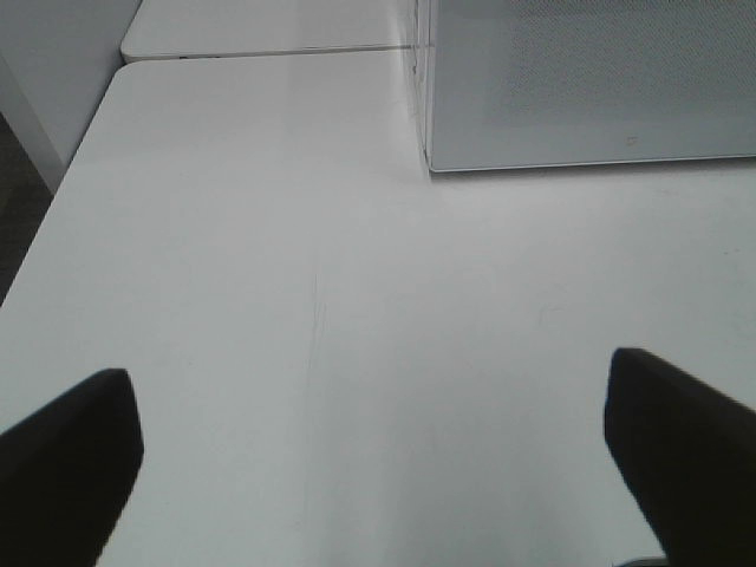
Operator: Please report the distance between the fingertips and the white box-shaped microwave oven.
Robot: Measured from the fingertips, the white box-shaped microwave oven is 40.1 cm away.
